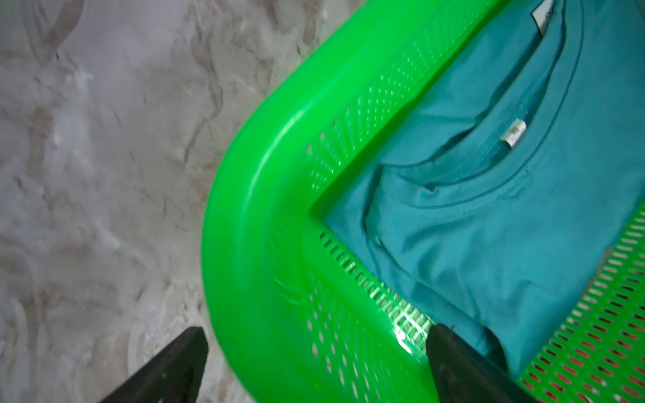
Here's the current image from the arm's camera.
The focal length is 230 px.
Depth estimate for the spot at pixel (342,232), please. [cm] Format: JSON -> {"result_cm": 15.2}
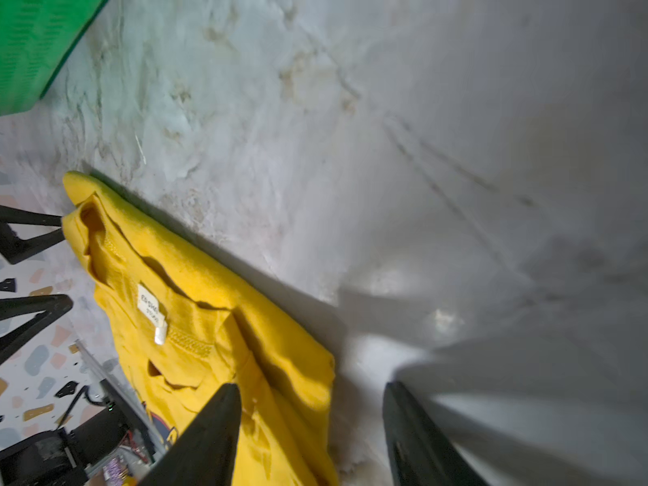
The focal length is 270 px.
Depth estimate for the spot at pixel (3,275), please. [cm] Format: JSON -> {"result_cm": 54.2}
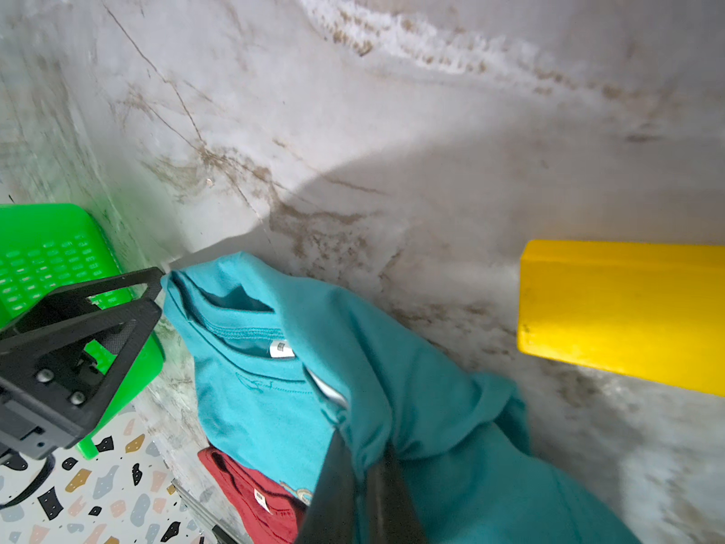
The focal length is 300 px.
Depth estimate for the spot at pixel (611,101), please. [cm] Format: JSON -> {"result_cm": 7.2}
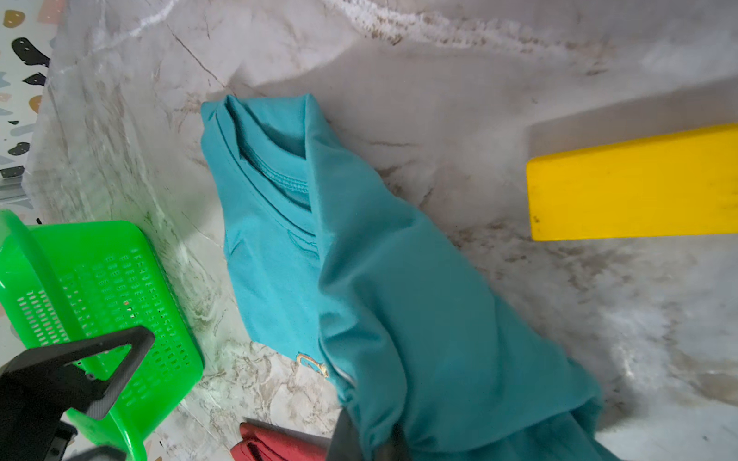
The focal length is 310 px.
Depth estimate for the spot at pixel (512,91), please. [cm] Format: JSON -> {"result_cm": 12.7}
